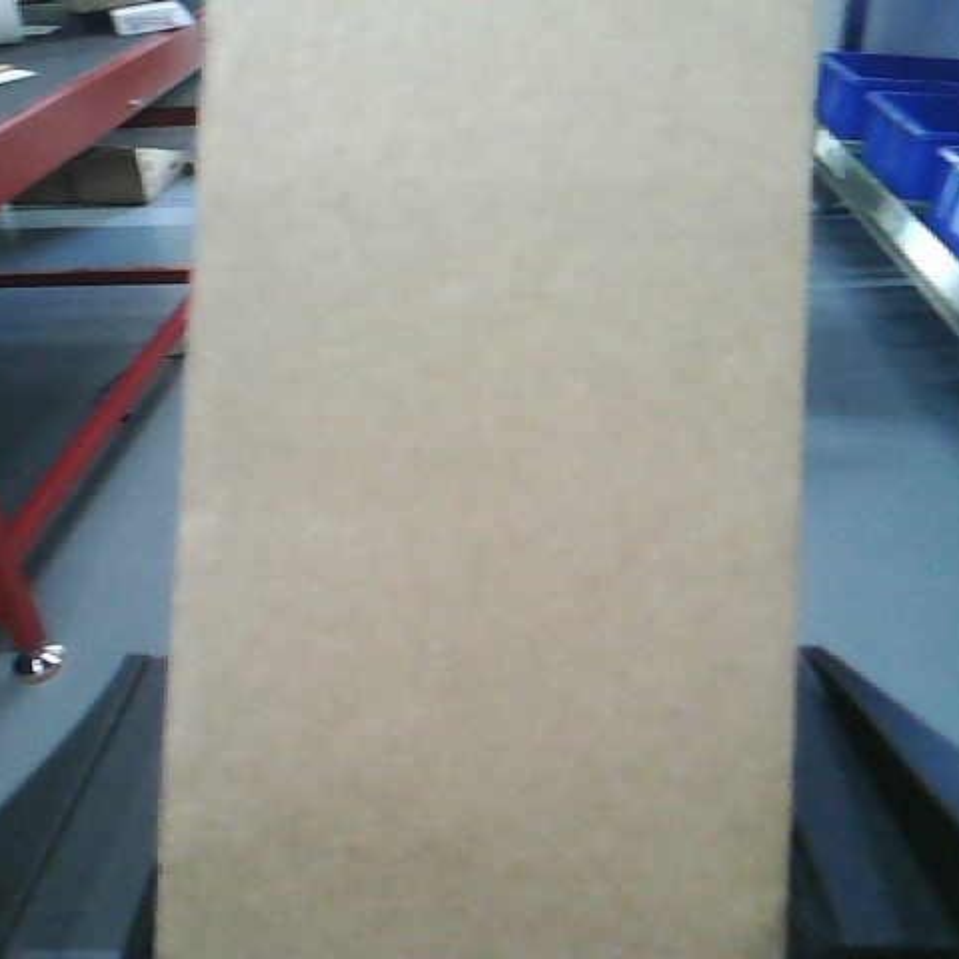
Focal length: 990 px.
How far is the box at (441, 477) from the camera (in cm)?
7.5
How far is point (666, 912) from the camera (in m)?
0.076
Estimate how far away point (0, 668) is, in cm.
152.2
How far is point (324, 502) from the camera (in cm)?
7.5
